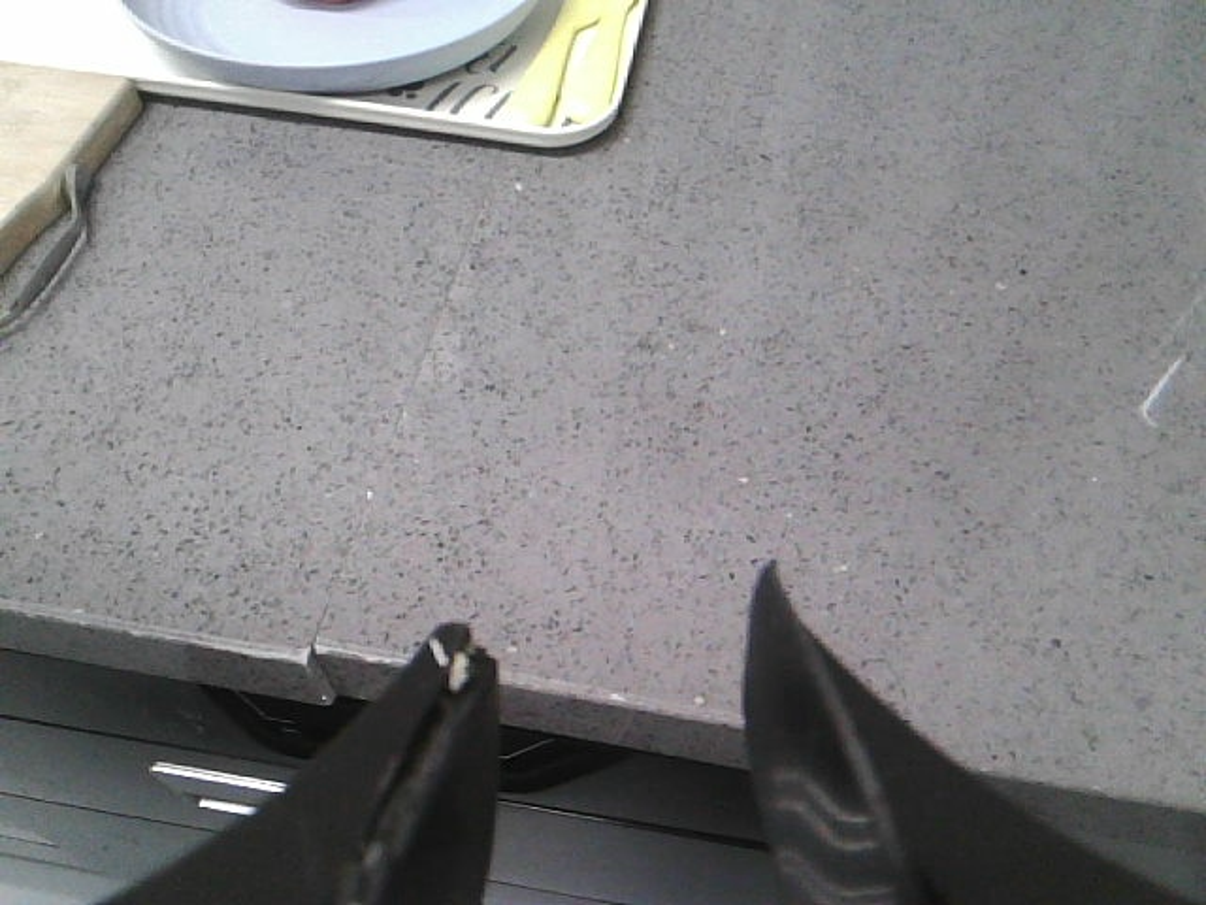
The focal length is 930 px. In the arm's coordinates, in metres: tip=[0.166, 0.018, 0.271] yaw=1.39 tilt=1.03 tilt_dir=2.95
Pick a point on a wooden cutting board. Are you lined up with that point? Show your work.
Wooden cutting board: at (65, 117)
Going straight down, the gripper lands: below the image
Error right in the image ~ -0.238 m
Error up in the image ~ 0.323 m
Image right, in the arm's axes = (cos(yaw), sin(yaw)) = (cos(1.39), sin(1.39)) = (0.180, 0.984)
Image up, in the arm's axes = (-sin(yaw), cos(yaw)) = (-0.984, 0.180)
Move = error right * image right + error up * image up = -0.238 * (0.180, 0.984) + 0.323 * (-0.984, 0.180) = (-0.361, -0.176) m
Goal = tip + move = (0.166, 0.018) + (-0.361, -0.176) = (-0.195, -0.158) m
Length of the move = sqrt((-0.361)**2 + (-0.176)**2) = 0.402 m
Lined up (within 0.02 m)? 0.402 >= 0.02, so no
